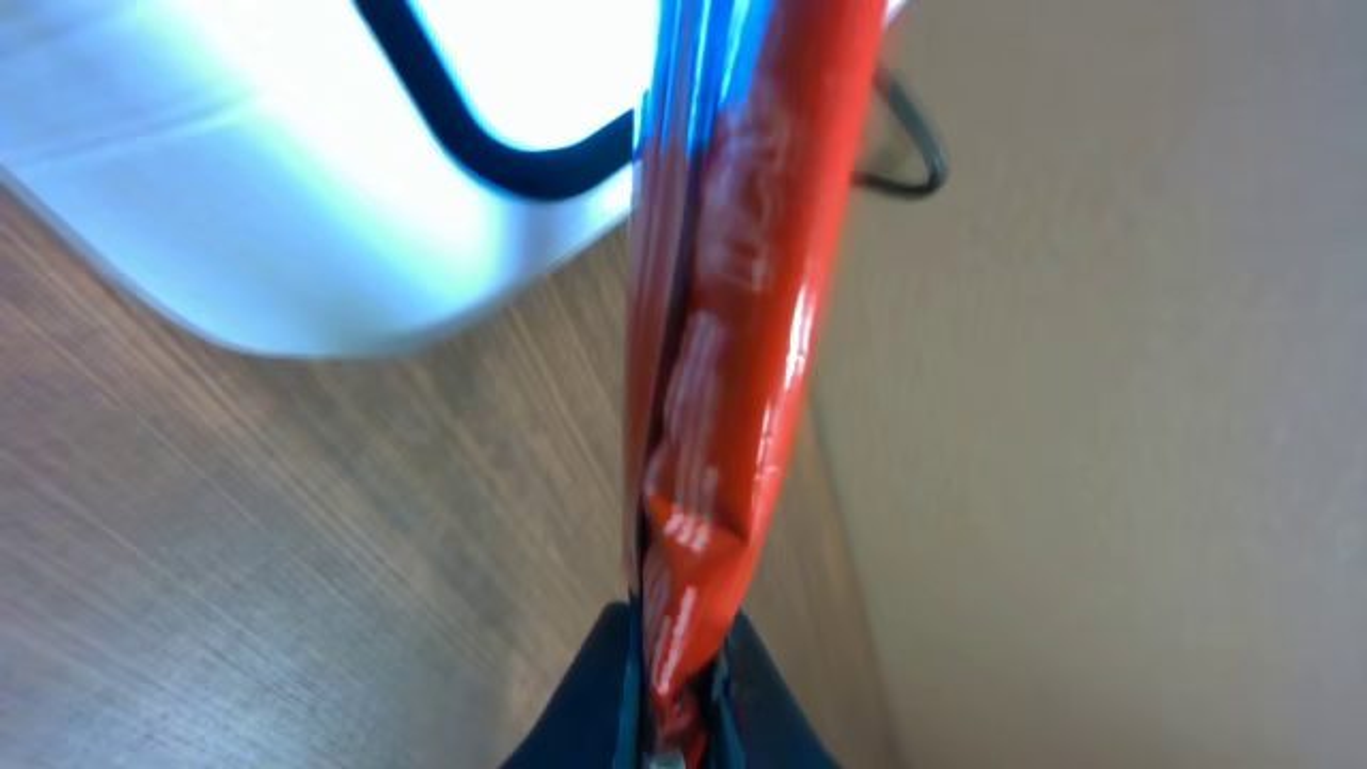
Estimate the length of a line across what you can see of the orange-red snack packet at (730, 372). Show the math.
Physical size ≈ 1.9 cm
Edges: (629, 353), (801, 386)
Size in pixels = √((801 - 629)² + (386 - 353)²) = 175 px
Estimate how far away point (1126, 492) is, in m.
0.26
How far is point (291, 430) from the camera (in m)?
0.13
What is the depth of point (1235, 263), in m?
0.18
